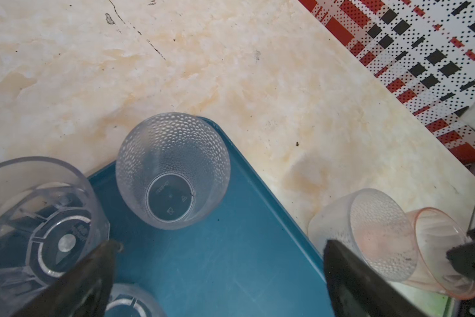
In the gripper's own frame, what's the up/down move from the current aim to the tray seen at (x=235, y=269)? down by 0.135 m
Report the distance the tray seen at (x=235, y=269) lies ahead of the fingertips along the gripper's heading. 0.077 m
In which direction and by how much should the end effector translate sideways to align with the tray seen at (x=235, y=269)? right by 0.018 m
